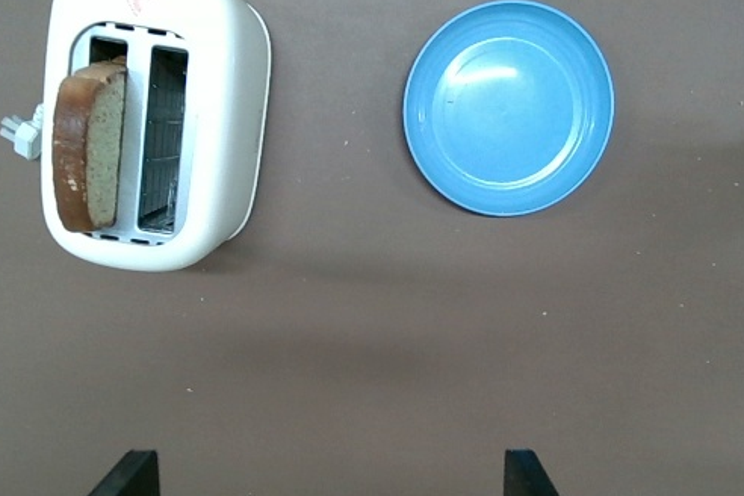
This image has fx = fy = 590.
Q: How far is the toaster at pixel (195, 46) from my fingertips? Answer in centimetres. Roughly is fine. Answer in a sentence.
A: The fingertips are 32 centimetres from the toaster at pixel (195, 46).
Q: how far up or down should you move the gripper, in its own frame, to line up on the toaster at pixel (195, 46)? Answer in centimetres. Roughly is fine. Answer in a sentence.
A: In the end effector's frame, the vertical correction needed to align with the toaster at pixel (195, 46) is 17 centimetres up.
